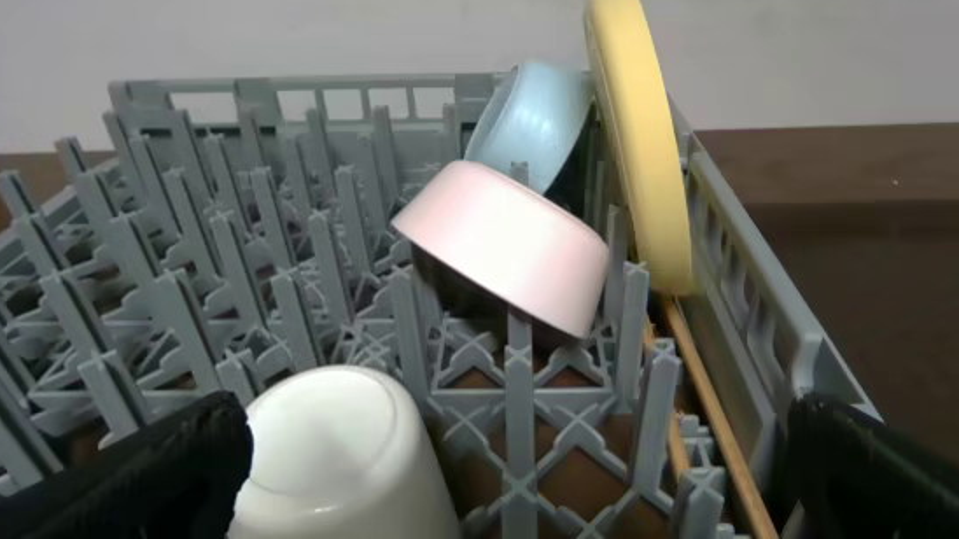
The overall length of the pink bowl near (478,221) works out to 99 millimeters.
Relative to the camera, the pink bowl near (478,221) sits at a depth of 256 millimeters.
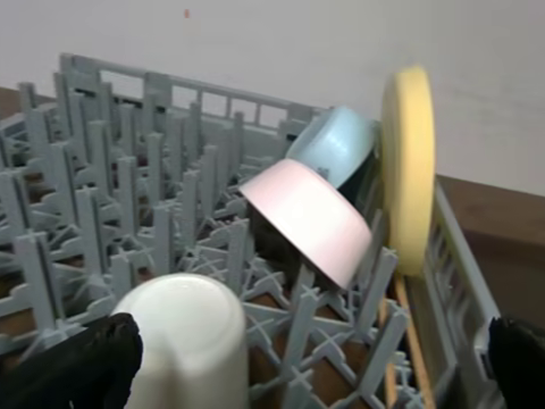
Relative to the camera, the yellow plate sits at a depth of 261 millimeters.
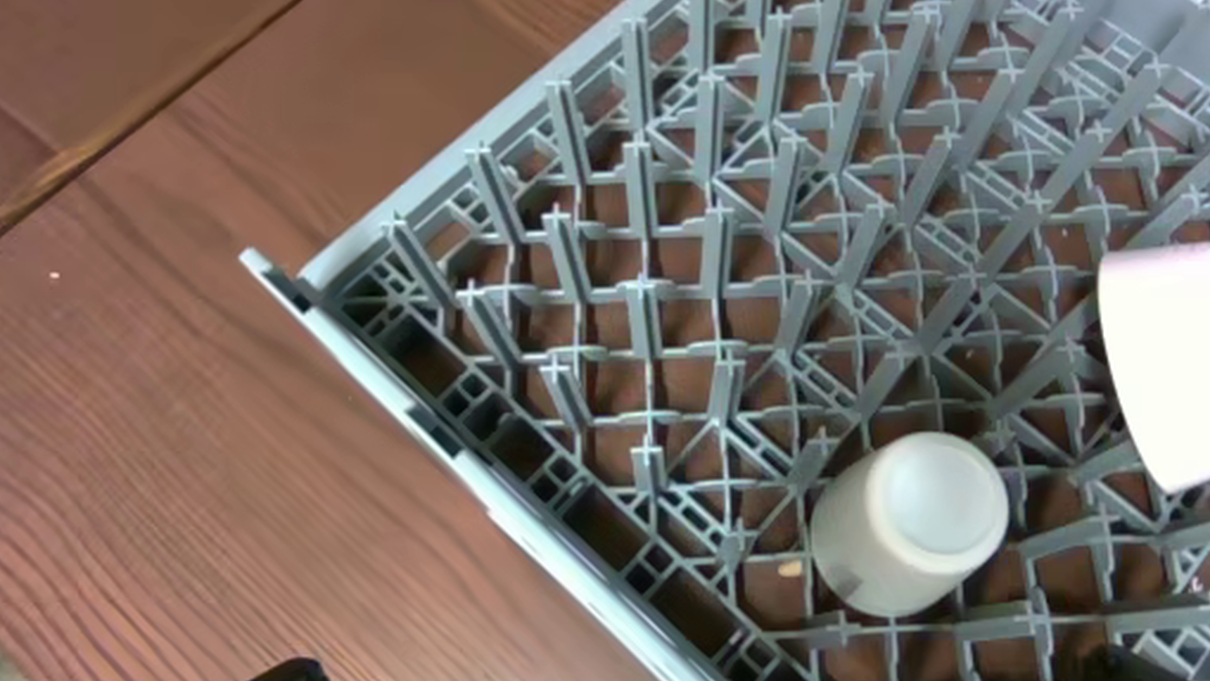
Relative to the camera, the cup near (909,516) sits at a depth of 295 millimeters.
